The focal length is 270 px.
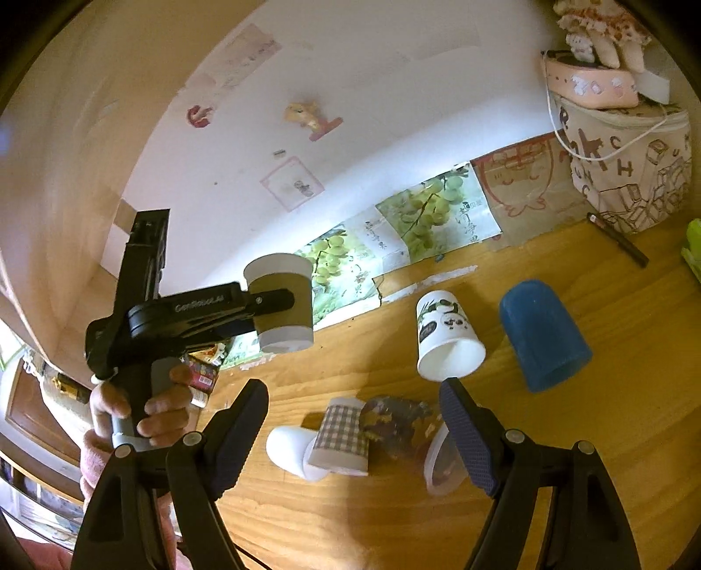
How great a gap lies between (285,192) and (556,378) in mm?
418

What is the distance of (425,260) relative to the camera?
1.367 feet

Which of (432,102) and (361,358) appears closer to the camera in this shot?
(432,102)

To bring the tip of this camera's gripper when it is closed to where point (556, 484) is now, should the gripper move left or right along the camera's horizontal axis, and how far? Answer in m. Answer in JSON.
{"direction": "right", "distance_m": 0.065}

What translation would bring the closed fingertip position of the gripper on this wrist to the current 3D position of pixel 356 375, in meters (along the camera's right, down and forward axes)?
(0.001, 0.058, 0.251)

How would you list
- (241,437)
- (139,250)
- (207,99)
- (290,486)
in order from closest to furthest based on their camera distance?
1. (241,437)
2. (139,250)
3. (207,99)
4. (290,486)

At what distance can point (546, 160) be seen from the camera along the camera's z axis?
0.28 m

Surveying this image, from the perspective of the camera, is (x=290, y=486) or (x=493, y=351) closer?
(x=493, y=351)

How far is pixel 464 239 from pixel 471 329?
18.4 cm

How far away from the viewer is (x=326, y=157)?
327 mm

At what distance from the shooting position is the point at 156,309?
0.443 feet

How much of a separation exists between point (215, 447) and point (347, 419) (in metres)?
0.23

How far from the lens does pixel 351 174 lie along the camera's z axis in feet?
1.14

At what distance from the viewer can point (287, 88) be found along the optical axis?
0.796 feet

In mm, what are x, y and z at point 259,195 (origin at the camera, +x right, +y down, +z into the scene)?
(-149, -177, 376)

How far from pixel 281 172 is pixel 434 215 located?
242 mm

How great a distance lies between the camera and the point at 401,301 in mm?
401

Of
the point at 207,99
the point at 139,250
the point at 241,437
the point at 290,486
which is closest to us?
the point at 241,437

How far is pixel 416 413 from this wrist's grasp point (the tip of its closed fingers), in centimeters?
12.5

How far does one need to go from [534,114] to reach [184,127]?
19.32 inches

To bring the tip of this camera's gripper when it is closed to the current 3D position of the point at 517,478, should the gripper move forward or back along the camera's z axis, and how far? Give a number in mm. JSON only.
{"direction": "back", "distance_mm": 75}

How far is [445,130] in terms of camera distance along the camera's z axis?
28.2cm

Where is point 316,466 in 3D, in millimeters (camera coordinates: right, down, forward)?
(-42, 175, 264)

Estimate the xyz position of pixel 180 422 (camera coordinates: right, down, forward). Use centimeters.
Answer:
(-13.3, 8.5, 16.1)

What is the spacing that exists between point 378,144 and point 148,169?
378mm

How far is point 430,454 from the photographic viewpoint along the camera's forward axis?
184mm

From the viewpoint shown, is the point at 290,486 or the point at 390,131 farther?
the point at 290,486
